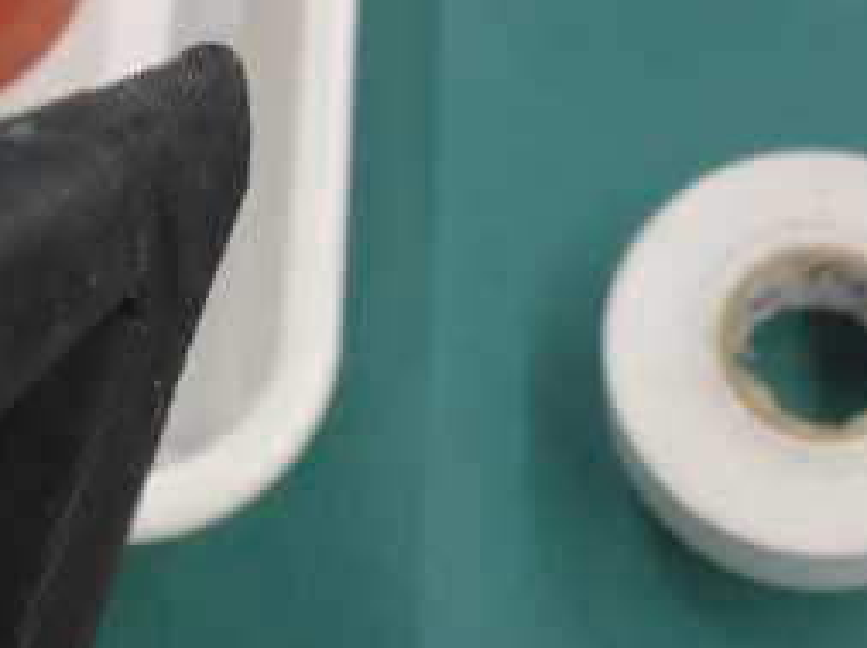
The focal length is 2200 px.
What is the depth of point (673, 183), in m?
0.429
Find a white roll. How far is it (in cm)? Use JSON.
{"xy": [800, 505], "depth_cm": 37.5}
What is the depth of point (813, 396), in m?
0.404
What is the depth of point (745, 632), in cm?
38.2
